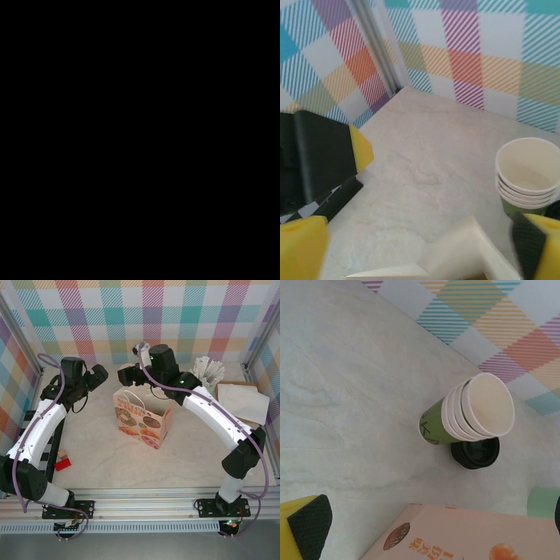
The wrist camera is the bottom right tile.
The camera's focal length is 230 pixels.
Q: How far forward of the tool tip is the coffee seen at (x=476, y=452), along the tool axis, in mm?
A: 296
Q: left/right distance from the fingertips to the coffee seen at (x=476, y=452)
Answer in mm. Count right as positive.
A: +68
